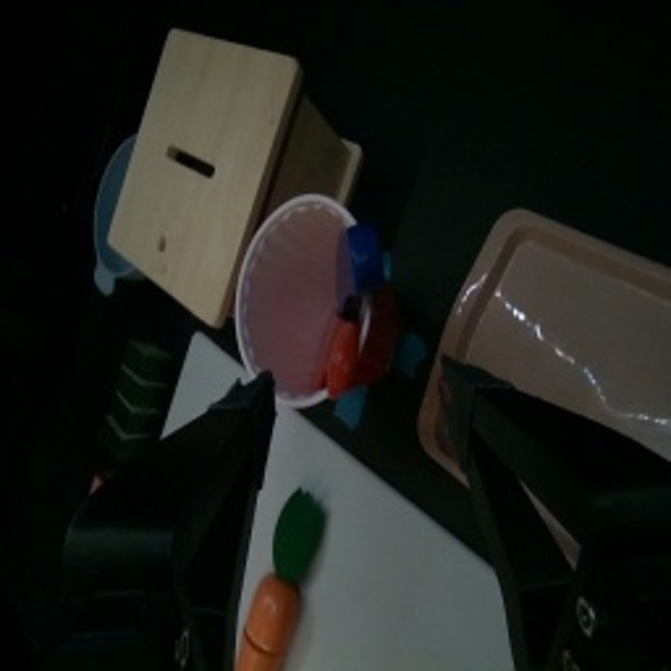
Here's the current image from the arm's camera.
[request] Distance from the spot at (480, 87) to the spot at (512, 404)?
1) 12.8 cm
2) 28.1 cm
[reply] 2
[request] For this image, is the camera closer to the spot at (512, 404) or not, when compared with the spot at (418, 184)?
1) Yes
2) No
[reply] 1
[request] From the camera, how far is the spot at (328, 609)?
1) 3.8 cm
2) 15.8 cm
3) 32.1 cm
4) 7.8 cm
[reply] 3
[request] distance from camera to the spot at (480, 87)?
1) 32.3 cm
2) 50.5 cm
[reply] 1
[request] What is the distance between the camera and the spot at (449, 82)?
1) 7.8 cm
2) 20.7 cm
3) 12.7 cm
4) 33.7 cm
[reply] 4
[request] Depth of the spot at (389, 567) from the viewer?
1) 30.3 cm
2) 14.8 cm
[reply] 1
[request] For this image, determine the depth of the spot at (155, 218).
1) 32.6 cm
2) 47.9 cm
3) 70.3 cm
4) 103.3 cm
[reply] 1
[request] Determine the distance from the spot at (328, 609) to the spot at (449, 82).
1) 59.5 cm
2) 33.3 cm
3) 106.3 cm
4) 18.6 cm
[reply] 2
